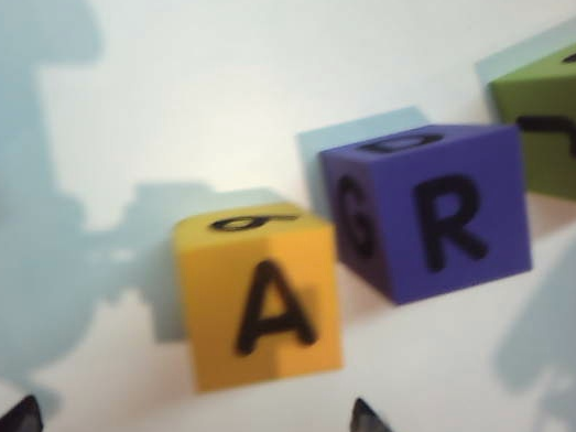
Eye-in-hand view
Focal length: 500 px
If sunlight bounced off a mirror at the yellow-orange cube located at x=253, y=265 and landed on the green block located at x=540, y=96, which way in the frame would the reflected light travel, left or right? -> Right
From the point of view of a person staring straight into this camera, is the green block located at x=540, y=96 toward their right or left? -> Left
